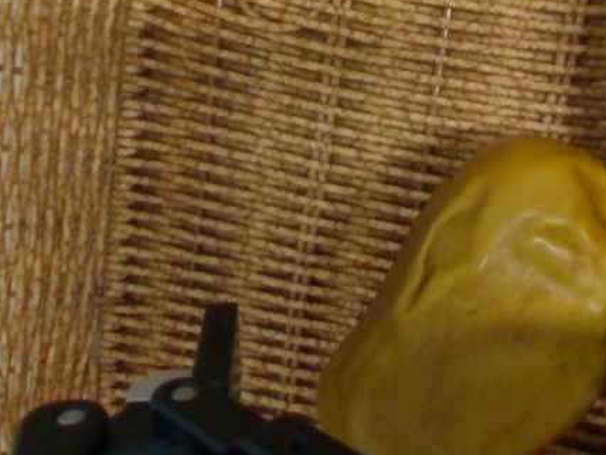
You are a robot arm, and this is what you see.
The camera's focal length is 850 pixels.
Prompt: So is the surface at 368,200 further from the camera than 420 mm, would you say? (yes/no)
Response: no

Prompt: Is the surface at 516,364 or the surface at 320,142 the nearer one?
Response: the surface at 516,364

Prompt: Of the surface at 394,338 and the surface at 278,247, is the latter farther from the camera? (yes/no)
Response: yes

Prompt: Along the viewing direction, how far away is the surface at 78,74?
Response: 241 mm

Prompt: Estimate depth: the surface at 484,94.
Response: 228 mm

